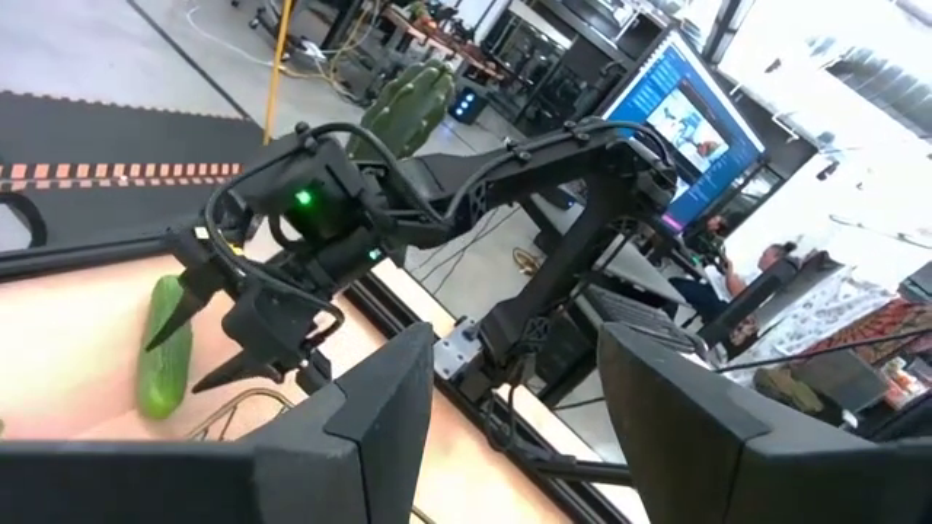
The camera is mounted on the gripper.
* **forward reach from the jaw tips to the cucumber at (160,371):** 0.25m
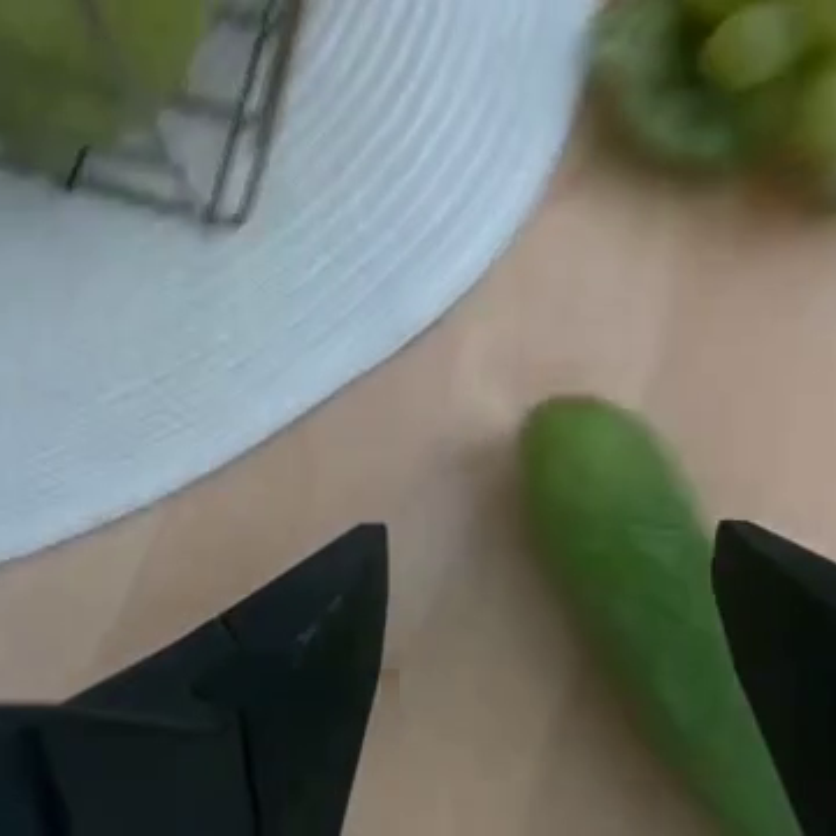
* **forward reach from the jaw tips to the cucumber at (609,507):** 0.03m
